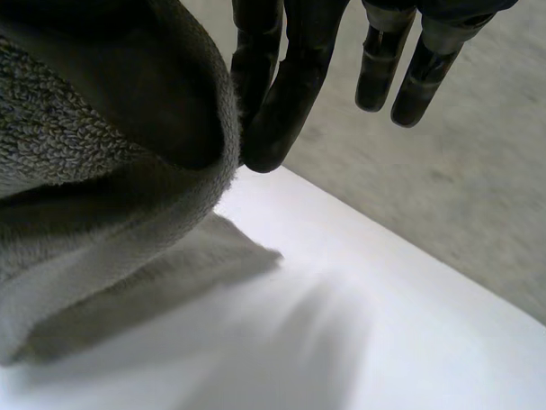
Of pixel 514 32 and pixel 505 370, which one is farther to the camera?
pixel 514 32

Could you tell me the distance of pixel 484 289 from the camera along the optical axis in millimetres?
506

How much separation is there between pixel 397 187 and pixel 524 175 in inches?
6.46

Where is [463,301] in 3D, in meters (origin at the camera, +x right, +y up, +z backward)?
(0.226, -0.114, -0.422)

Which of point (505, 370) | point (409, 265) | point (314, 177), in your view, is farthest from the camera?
point (314, 177)

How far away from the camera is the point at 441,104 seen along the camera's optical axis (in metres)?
0.505

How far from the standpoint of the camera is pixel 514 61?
1.518ft

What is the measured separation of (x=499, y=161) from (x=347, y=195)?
0.216 meters

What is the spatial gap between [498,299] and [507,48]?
0.339 meters

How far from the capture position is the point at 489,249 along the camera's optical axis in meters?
0.509

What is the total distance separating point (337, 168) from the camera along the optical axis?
22.91 inches

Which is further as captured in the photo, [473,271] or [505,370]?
[473,271]

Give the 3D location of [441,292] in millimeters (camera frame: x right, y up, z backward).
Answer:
(195, -101, -413)

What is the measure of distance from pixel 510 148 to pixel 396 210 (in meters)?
0.172

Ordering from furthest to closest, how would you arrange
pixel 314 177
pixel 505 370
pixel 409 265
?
pixel 314 177 > pixel 409 265 > pixel 505 370

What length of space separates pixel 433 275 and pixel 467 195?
136 mm

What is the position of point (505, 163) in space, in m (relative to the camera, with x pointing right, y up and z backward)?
(0.317, 0.056, -0.484)

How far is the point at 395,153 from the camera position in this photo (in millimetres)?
542

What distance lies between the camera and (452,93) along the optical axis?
49.8cm

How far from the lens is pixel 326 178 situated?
0.592 m

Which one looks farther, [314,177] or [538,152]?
[314,177]

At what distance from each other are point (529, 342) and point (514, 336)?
0.024 metres

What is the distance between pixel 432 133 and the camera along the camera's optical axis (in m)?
0.516
